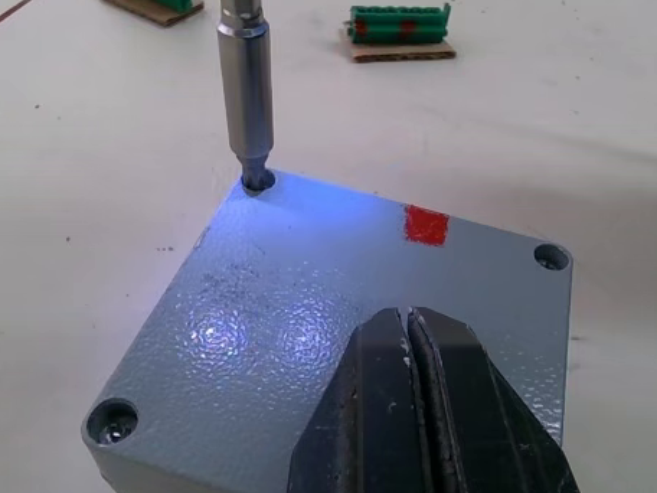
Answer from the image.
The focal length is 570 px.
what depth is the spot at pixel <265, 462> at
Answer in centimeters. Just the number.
8.7
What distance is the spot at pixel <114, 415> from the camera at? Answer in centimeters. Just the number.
9.3
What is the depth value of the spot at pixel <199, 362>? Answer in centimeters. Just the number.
9.8
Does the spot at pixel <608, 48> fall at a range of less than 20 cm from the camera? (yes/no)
No
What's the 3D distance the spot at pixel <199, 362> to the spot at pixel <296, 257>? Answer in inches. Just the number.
1.1
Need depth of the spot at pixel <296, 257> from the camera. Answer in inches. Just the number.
4.5
